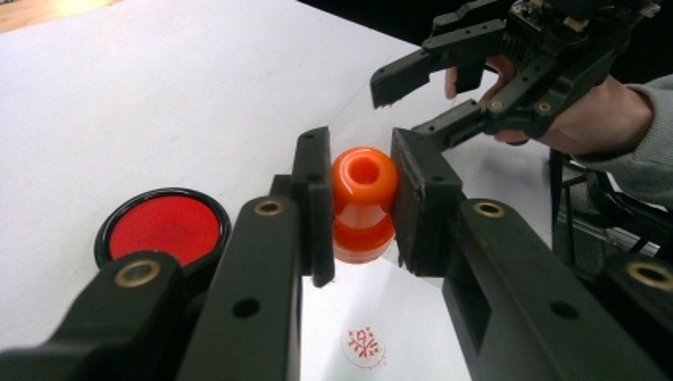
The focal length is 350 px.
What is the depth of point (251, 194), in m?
0.234
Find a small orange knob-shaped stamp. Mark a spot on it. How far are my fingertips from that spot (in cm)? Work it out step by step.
Where the fingertips would meet: pixel (351, 175), depth ≈ 10.8 cm
Small orange knob-shaped stamp: pixel (362, 169), depth ≈ 10.2 cm
Forward = object depth - fingertip depth = 10.2 - 10.8 = -0.6 cm
Right of the fingertips ≈ 0.3 cm
Down from the fingertips ≈ -0.2 cm
Total distance = sqrt(forward^2 + right^2 + down^2) = sqrt((-0.6)^2 + 0.3^2 + (-0.2)^2) = 0.7 cm
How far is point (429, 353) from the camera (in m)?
0.184
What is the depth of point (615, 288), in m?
0.059
